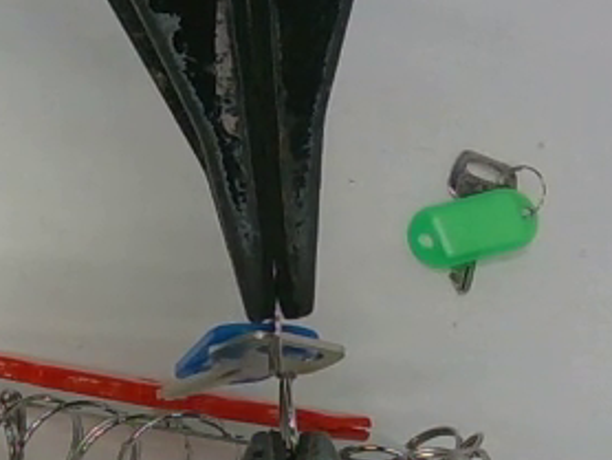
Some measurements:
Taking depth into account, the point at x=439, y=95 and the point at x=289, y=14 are 20.3 centimetres apart.
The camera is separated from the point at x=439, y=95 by 31.3 centimetres.
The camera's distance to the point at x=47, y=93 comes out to 26.3 centimetres.
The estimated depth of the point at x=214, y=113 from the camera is 12.3 centimetres.
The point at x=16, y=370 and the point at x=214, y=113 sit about 13.1 centimetres from each other.
